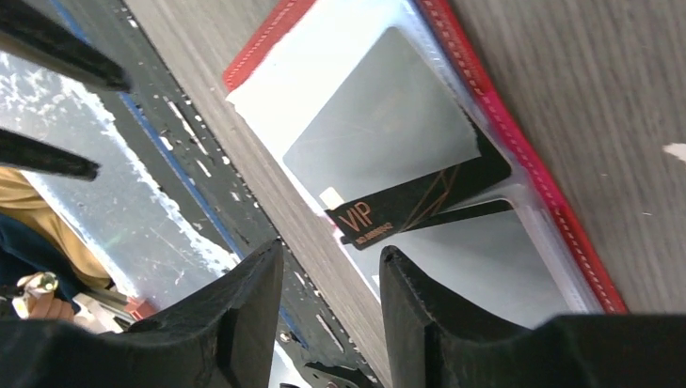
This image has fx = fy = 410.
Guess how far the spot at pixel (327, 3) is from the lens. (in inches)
Approximately 4.7 inches.
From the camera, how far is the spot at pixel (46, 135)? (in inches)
Approximately 15.9 inches.
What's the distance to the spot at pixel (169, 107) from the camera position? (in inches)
Approximately 9.1 inches.
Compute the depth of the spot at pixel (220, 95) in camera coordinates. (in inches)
Approximately 7.7 inches.
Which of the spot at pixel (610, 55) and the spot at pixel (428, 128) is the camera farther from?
The spot at pixel (428, 128).
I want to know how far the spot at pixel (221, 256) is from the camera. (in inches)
Approximately 12.2 inches.
